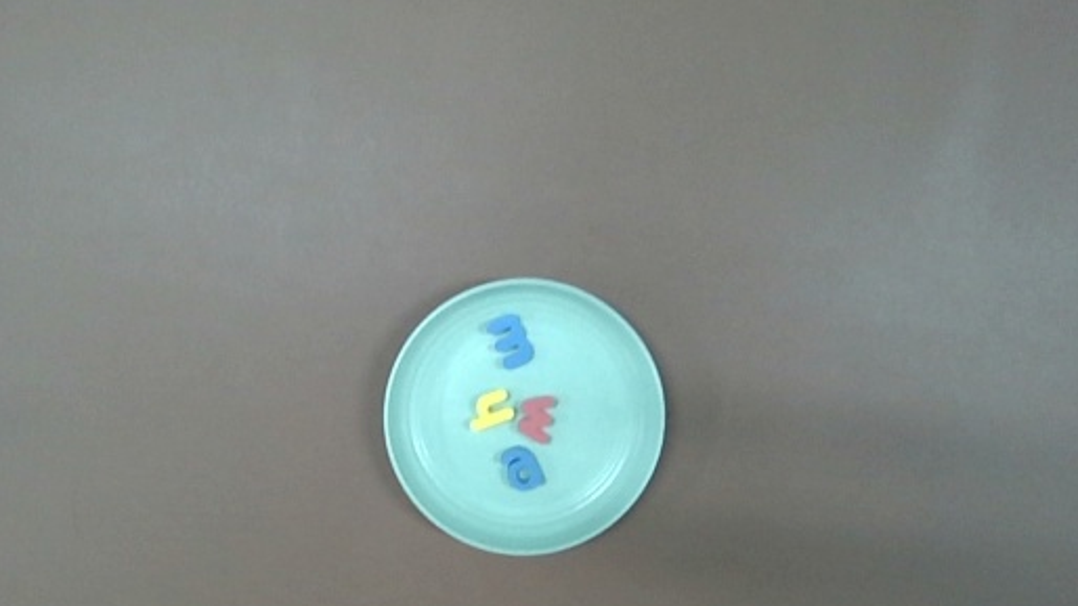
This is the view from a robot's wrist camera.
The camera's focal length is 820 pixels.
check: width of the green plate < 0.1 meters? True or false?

false

